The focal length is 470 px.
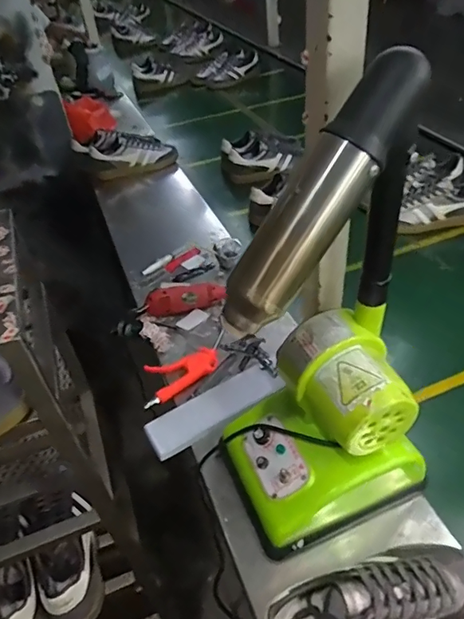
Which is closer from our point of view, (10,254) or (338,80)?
(338,80)

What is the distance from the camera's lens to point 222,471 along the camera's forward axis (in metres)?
0.69

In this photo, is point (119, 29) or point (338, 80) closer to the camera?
point (338, 80)

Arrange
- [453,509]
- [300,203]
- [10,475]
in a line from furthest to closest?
[453,509], [10,475], [300,203]

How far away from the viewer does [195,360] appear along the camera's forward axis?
2.702ft

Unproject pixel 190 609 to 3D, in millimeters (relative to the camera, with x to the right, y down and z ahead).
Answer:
(-95, 677, 1074)

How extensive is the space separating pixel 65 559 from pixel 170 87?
1.92 meters

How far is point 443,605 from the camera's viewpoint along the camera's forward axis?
49.4cm

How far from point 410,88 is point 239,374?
20.28 inches

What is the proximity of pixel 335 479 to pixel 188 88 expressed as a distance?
1.89 metres

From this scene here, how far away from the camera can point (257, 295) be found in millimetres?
426

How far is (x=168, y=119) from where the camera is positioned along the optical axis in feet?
6.79

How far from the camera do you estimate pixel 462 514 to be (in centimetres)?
127.4

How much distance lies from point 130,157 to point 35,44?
0.36 m

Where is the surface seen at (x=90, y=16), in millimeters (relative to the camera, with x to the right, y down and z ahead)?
(-584, -1209, 1959)

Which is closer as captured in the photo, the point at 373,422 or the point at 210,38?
the point at 373,422

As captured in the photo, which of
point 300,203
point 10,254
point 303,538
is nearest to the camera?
point 300,203

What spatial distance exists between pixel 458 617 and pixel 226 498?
0.986 feet

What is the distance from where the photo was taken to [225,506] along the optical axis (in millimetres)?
656

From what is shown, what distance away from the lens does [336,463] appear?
1.919 feet

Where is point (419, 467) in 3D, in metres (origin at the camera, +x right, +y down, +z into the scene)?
(0.237, 0.200, 0.599)

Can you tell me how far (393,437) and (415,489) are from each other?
134mm

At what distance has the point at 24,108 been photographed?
1326 mm
